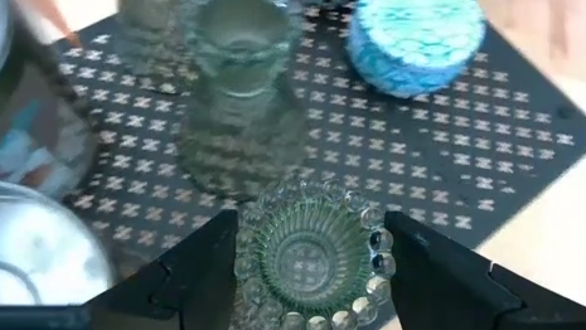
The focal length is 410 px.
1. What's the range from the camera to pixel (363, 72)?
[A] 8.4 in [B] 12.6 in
[A]
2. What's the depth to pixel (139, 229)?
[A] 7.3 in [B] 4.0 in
[A]
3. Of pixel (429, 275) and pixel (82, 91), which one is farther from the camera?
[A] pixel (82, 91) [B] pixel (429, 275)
[A]
